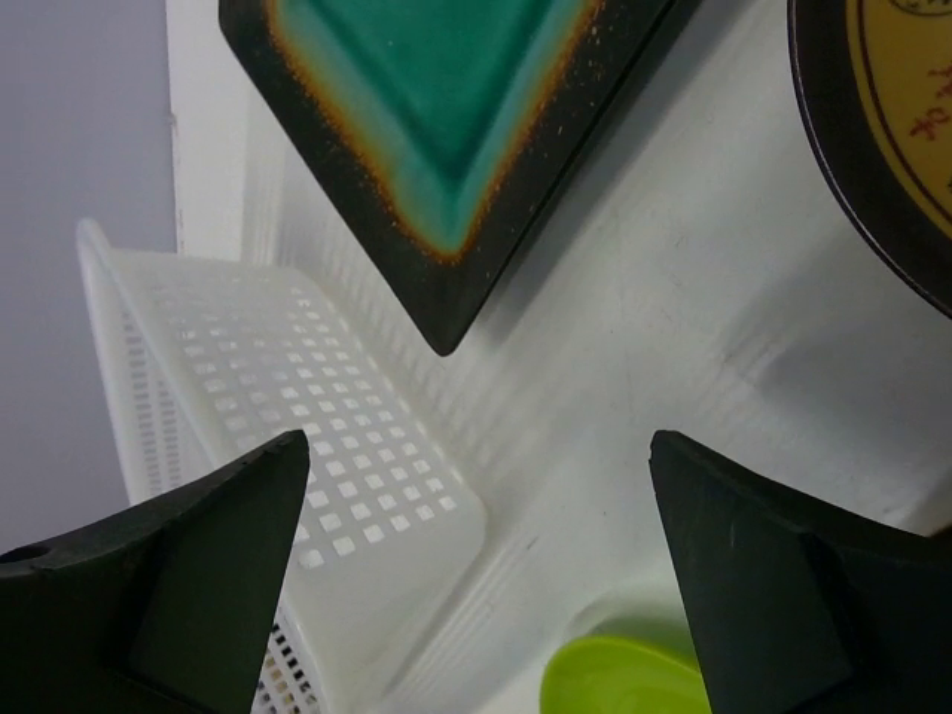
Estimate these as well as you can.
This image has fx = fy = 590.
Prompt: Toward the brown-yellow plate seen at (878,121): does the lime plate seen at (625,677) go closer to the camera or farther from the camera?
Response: Closer

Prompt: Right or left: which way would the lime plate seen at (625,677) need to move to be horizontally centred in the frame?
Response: Left

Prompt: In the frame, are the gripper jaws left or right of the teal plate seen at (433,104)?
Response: Right

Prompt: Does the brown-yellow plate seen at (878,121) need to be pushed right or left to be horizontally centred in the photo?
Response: Left

